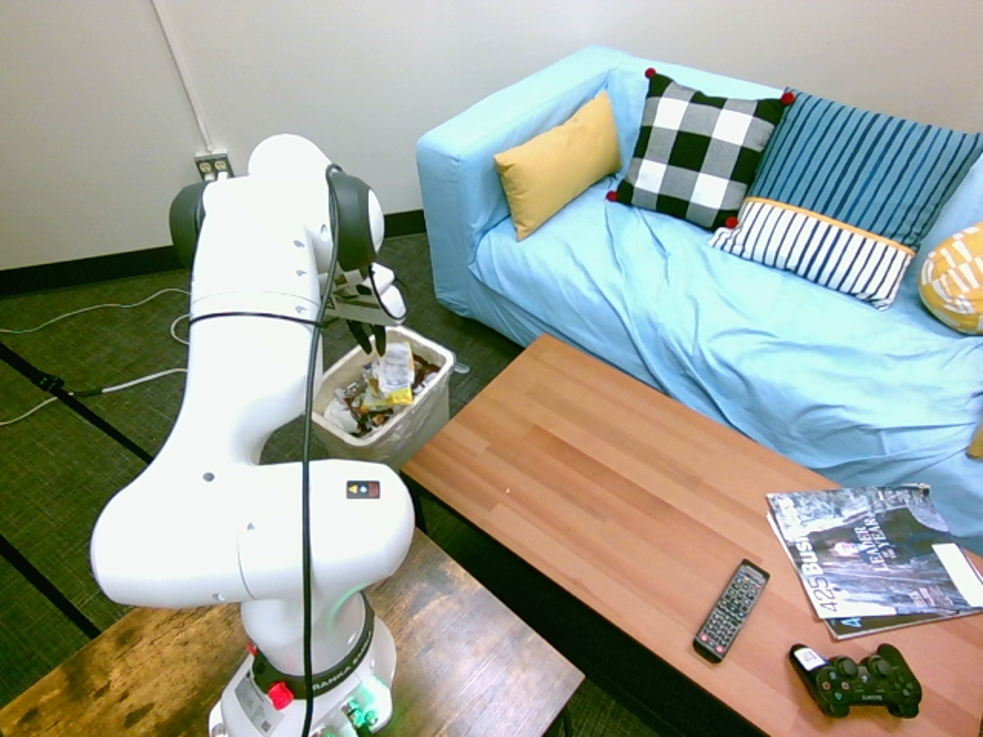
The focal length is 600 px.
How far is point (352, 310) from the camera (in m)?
1.20
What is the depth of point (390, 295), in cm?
113.8
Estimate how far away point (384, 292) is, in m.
1.13
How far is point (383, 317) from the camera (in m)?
1.17
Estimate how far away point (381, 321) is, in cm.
117.7
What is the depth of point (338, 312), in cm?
122.3
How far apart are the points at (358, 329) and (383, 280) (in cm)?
16.2
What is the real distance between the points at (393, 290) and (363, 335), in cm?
15.4
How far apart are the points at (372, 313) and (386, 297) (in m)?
0.06
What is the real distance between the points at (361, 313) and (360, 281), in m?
0.17
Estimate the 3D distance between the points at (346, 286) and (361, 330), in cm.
22.2
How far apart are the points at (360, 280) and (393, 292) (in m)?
0.12
